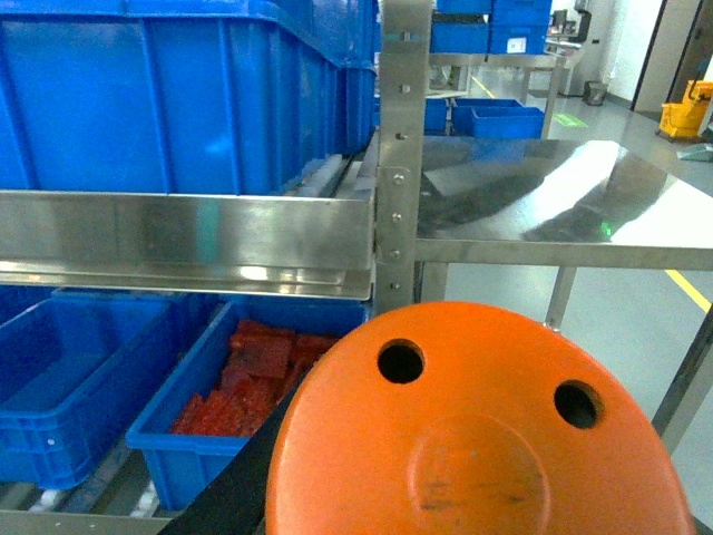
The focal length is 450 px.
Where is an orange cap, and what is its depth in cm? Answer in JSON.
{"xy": [479, 446], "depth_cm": 7.5}
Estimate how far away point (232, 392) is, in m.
0.887
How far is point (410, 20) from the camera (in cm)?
44.4
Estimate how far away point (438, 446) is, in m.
0.075
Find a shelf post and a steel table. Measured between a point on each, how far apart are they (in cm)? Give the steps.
Shelf post: at (401, 155), depth ≈ 50.9 cm
Steel table: at (558, 202), depth ≈ 77.6 cm
Difference in the image plane ≈ 29.6 cm
Depth difference = 77.6 − 50.9 = 26.7 cm
Total distance = √(difference in the image plane² + depth difference²) = √(29.6² + 26.7²) = 39.9 cm
